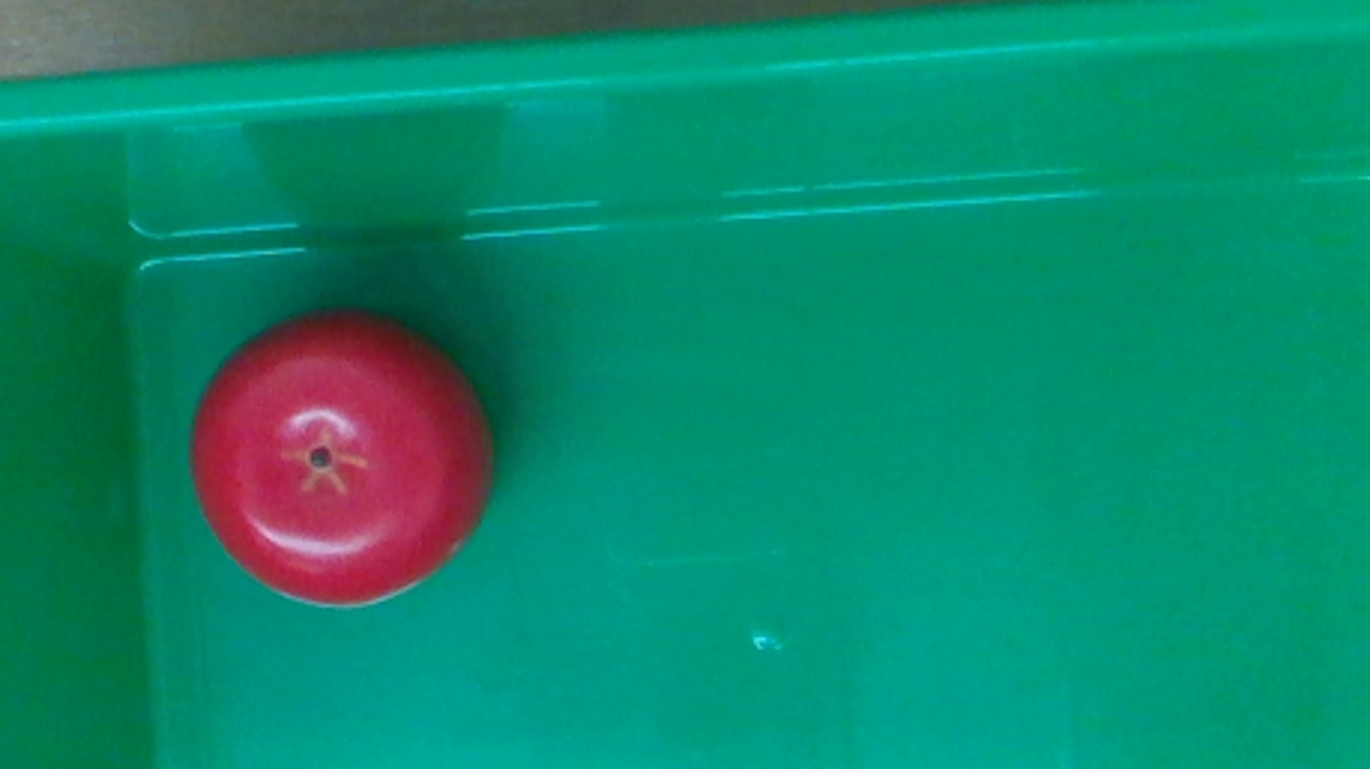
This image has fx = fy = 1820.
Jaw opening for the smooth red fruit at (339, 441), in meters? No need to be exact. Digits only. 0.07
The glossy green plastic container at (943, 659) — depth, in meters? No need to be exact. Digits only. 0.49
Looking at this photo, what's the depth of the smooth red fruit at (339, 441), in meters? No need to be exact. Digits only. 0.43
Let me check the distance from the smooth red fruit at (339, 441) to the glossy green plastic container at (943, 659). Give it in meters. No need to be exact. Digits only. 0.18
